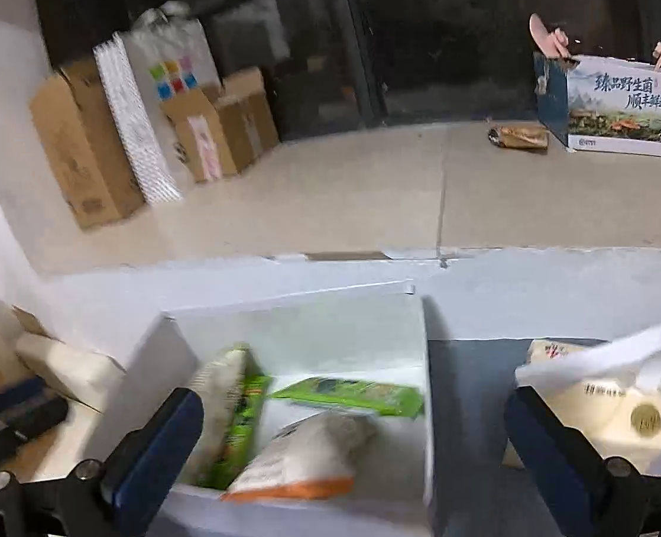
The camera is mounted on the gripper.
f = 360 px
what depth is the spot at (206, 53) at
Answer in a sentence.
The camera sees the spot at (206, 53) at a depth of 79.7 centimetres.
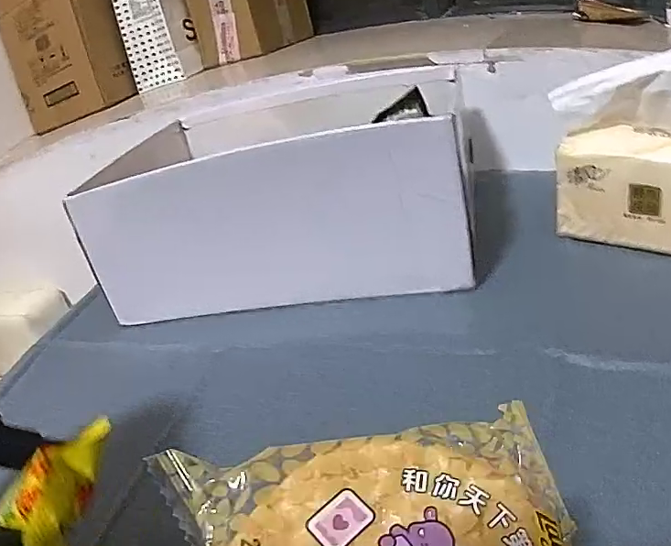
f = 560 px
what depth is the spot at (428, 233) at
Answer in a sentence.
The camera sees the spot at (428, 233) at a depth of 35.1 centimetres.
